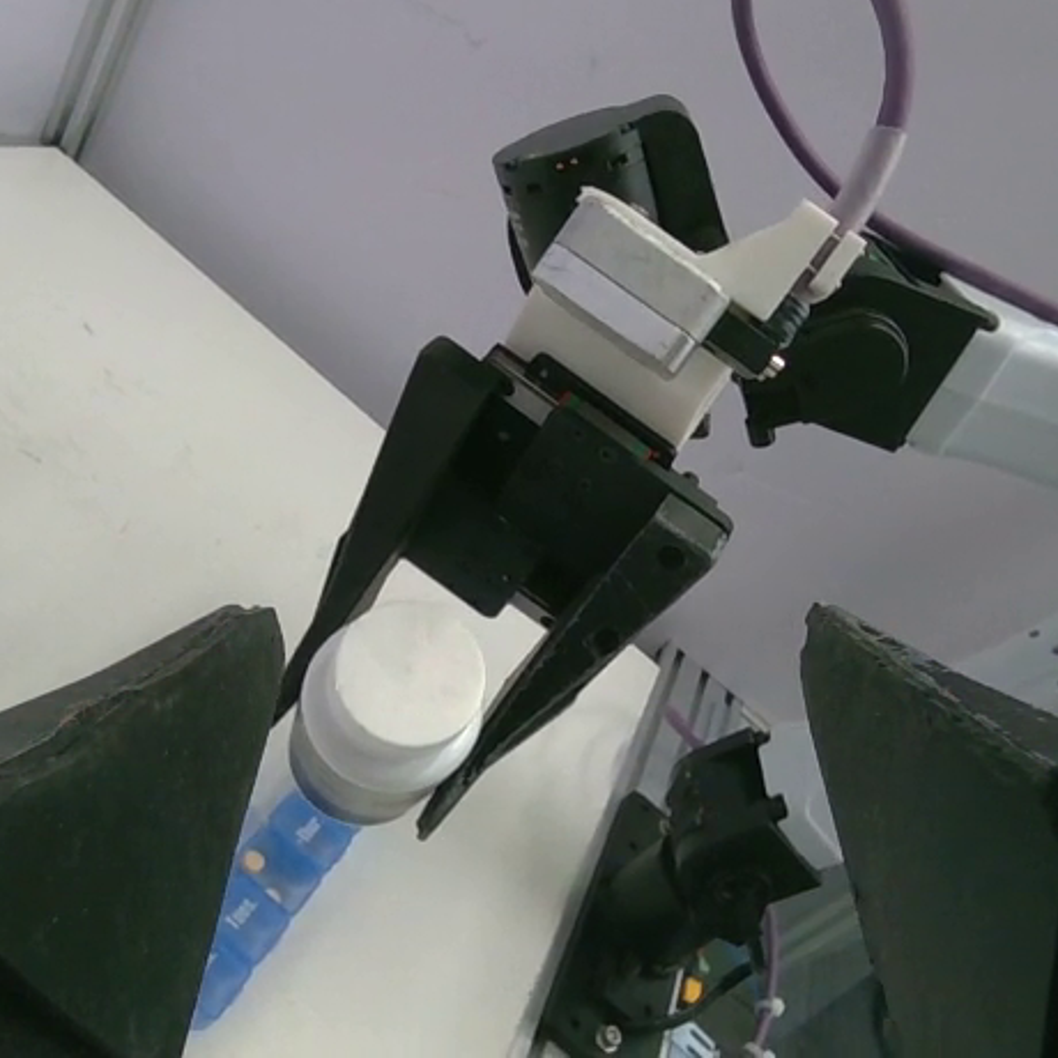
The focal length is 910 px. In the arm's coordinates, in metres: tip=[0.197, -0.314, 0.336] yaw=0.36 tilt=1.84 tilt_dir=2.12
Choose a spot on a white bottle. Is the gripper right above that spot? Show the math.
White bottle: pixel (387, 718)
Going straight down, the gripper lands: below the image
Gap right in the image ≈ 0.005 m
Gap up in the image ≈ 0.043 m
Image right, in the arm's axes = (cos(yaw), sin(yaw)) = (cos(0.36), sin(0.36)) = (0.936, 0.352)
Image up, in the arm's axes = (-sin(yaw), cos(yaw)) = (-0.352, 0.936)
Move = gap right × image right + gap up × image up = 0.005 × (0.936, 0.352) + 0.043 × (-0.352, 0.936) = (-0.010, 0.042) m
Goal = tip + move = (0.197, -0.314) + (-0.010, 0.042) = (0.187, -0.272) m
Distance to move = √((-0.010)² + 0.042²) = 0.043 m
Lined up (within 0.02 m)? 0.043 ≥ 0.02, so no
